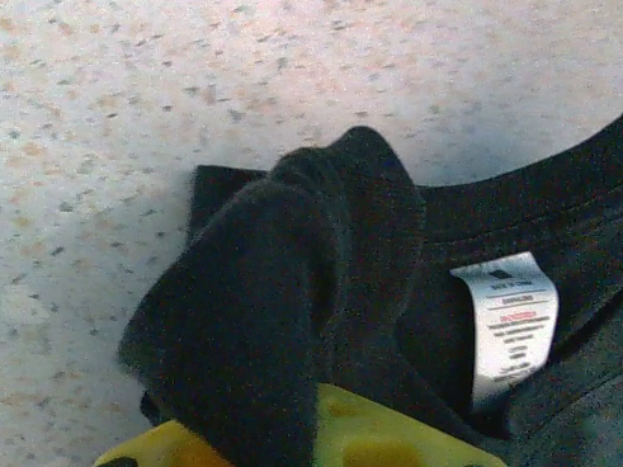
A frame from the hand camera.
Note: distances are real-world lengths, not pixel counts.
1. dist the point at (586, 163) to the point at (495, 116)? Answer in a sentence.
The distance from the point at (586, 163) to the point at (495, 116) is 7.5 centimeters.
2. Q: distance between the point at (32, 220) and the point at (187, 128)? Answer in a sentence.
The straight-line distance between the point at (32, 220) and the point at (187, 128) is 4.8 centimeters.
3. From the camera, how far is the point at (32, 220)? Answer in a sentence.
Along the camera's viewing axis, the point at (32, 220) is 11.8 centimeters out.
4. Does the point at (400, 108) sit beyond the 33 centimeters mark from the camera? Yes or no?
No
